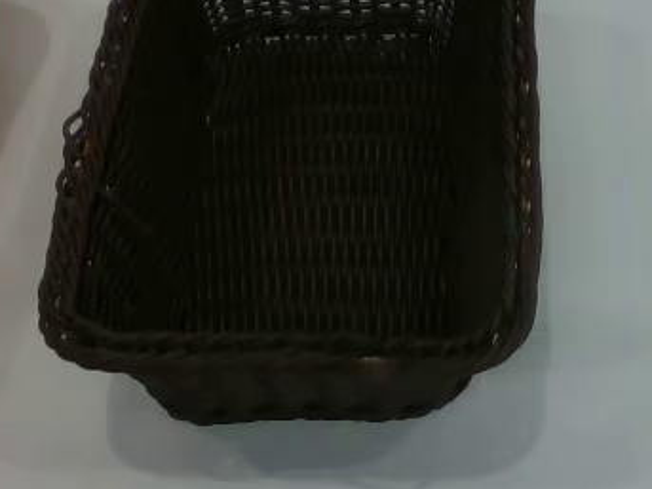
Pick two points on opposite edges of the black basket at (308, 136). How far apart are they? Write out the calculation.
Actual span ≈ 19.6 cm
Edges: (81, 106), (541, 181)
Apparent span = √((541 - 81)² + (181 - 106)²) = 466 px
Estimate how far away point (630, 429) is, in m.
0.517
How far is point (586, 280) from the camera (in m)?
0.562
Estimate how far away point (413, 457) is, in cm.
51.2
